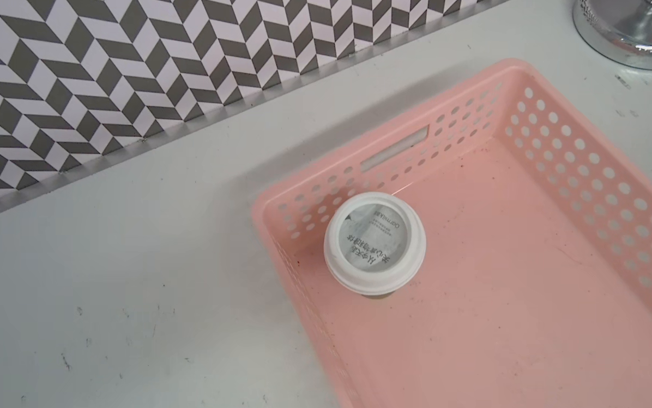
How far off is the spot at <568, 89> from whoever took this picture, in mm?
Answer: 401 mm.
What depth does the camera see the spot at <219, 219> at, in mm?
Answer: 376 mm.
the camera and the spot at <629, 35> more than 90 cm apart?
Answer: No.
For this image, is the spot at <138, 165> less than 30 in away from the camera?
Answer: Yes.
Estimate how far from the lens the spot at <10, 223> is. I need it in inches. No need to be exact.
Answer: 16 in.
